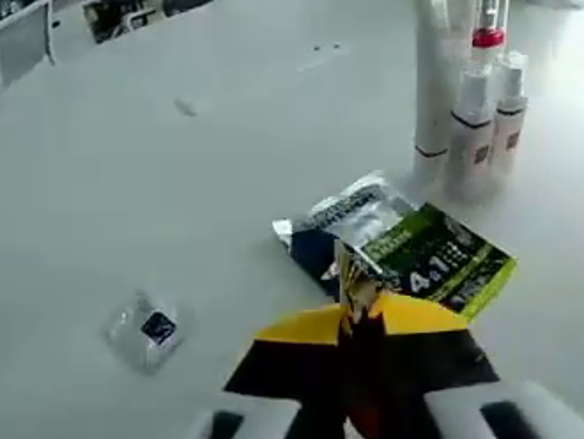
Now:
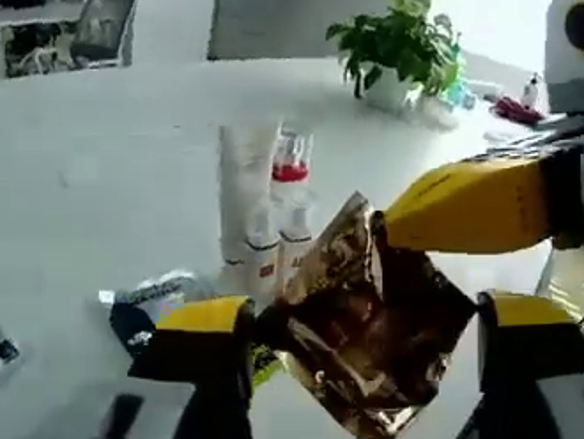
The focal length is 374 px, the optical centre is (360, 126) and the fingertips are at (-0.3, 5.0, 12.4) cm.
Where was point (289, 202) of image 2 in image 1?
[501, 66]
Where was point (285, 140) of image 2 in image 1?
out of view
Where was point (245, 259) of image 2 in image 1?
[451, 147]
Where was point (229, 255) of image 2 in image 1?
[427, 147]
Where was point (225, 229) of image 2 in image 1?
[423, 113]
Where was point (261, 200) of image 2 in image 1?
[465, 71]
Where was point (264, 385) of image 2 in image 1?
[500, 294]
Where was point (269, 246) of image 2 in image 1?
[485, 123]
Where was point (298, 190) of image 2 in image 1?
[502, 54]
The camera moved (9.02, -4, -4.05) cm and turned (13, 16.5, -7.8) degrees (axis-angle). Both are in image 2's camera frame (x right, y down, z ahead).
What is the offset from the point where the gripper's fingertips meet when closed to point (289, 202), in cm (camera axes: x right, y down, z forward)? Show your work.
Match in image 1: (501, 66)
Lens distortion: too large to triangulate
Estimated depth ≈ 32.7 cm
Right of the camera ≈ -6.4 cm
Down from the camera ≈ 6.9 cm
Offset = (right, down, depth) - fingertips = (-6.4, 6.9, 32.7) - (-0.3, 5.0, 12.4) = (-6.1, 1.9, 20.3) cm
Is that point where the fingertips would close? no
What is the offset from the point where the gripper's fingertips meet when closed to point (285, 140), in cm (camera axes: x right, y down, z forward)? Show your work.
Match in image 1: out of view, so can't triangulate
Estimated depth ≈ 35.3 cm
Right of the camera = (x - centre x) · depth / focal length = (285 - 360) · 35.3 / 374 = -7.1 cm
Down from the camera = (y - centre y) · depth / focal length = (140 - 126) · 35.3 / 374 = 1.3 cm
Offset = (right, down, depth) - fingertips = (-7.1, 1.3, 35.3) - (-0.3, 5.0, 12.4) = (-6.8, -3.7, 22.9) cm
Is that point where the fingertips would close? no
